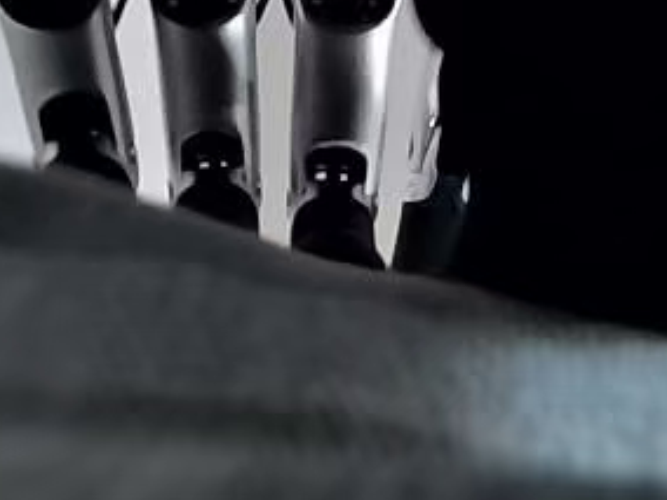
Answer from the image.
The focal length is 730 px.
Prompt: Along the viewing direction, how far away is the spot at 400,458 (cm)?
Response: 7.1 centimeters

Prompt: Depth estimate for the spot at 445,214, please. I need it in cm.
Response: 11.5 centimeters

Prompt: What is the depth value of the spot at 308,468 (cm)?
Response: 6.9 centimeters

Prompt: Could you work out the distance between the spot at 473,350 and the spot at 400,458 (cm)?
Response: 1.6 centimeters

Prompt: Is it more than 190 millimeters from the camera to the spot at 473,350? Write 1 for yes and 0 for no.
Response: 0

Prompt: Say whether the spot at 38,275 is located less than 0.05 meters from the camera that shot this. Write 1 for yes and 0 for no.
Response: 0

